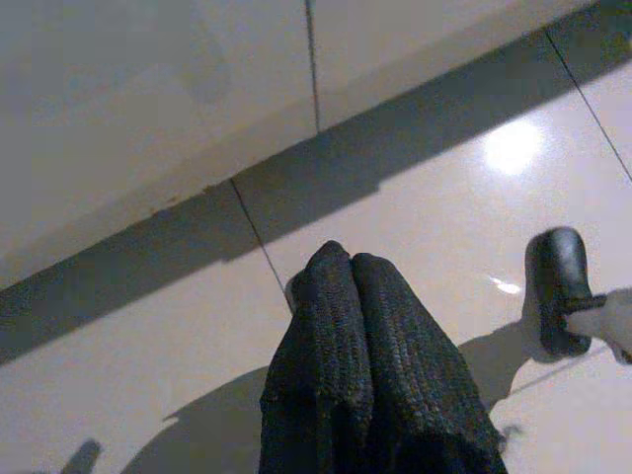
(1) What's the range from the camera to the spot at (159,326)?
Solution: 633 millimetres
(2) I'd like the distance from the camera to the spot at (447,165).
Solution: 635 millimetres
(3) Work out how far the spot at (615,117) is from the camera's viewpoint.
Solution: 640 millimetres
(4) How far from the camera would you say the spot at (131,437) is?
Solution: 628 millimetres
(5) How far away does the spot at (302,223) sit from the point where this was shot?
Solution: 631 millimetres
